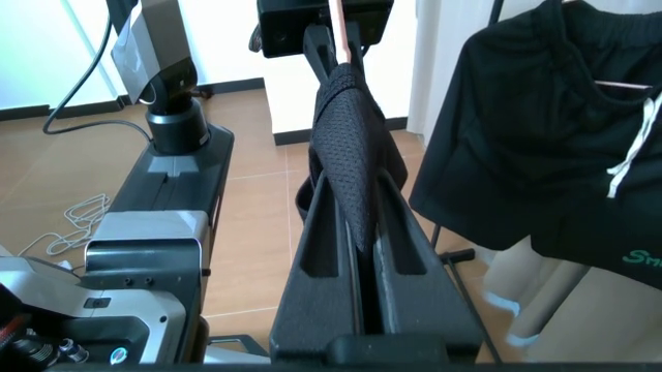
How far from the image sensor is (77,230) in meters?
1.599

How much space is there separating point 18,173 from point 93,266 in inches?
87.92

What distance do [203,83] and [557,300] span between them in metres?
2.470

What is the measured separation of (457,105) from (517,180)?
18.2cm

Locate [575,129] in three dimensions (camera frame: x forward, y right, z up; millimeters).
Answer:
(508, 386, 87)

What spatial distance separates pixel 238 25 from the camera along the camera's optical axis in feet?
7.447

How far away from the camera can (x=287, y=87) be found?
1.825m

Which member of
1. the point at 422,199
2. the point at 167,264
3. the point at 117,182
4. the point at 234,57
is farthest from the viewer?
the point at 234,57

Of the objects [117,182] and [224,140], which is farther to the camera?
[117,182]

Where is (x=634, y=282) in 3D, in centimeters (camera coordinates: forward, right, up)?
(70.4, 66.5, -21.0)

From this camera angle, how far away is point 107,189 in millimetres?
1822

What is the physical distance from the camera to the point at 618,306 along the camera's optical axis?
769mm

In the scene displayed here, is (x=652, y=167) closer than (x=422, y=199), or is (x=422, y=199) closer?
(x=652, y=167)

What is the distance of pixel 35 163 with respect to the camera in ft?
6.746

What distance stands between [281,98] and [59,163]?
4.788ft

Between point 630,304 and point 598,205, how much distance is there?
0.357m

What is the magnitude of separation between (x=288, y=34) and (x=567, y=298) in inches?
40.27

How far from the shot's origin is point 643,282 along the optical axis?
0.630m

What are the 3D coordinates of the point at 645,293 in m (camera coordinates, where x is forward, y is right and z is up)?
(0.688, 0.673, -0.229)

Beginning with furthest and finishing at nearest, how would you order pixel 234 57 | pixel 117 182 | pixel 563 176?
pixel 234 57 > pixel 117 182 > pixel 563 176

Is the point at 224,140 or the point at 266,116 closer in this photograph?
the point at 224,140

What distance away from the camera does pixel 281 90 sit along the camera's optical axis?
1834 millimetres

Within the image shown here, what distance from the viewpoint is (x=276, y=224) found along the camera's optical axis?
1.542m
